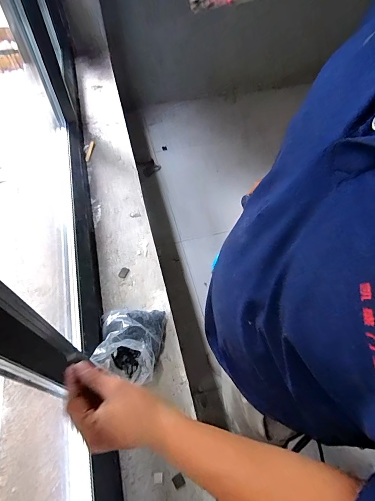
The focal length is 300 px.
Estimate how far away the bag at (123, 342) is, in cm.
76.0
